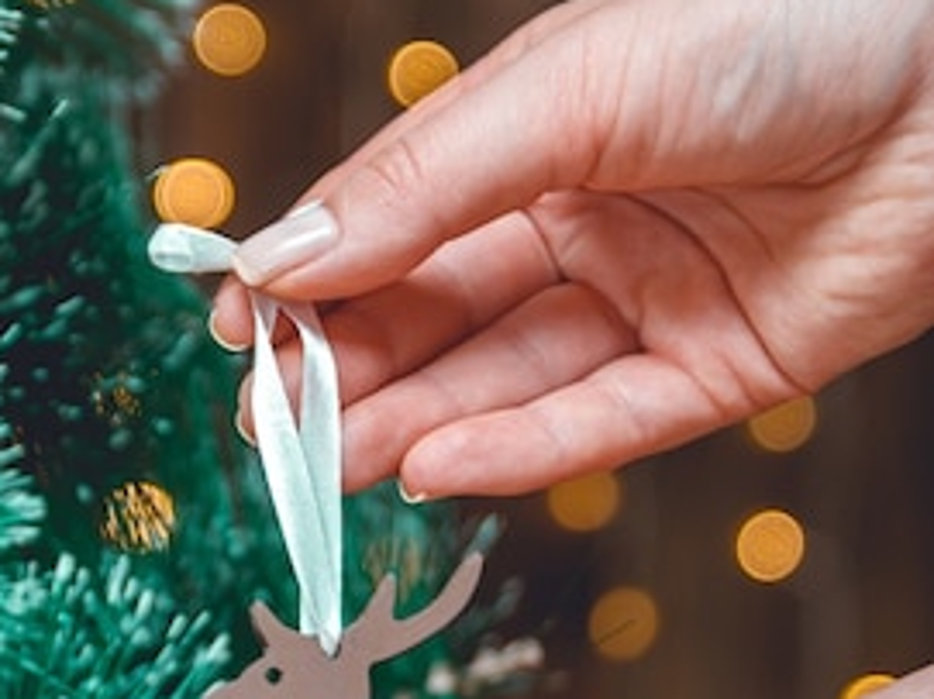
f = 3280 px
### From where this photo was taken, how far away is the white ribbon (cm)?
about 58.9cm

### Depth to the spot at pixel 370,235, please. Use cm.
about 58.8cm

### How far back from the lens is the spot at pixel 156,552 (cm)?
about 67.4cm

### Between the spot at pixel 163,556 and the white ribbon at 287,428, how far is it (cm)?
about 9.3cm

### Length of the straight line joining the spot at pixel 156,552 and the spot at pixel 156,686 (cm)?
about 7.7cm

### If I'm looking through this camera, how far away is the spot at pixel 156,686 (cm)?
about 60.0cm

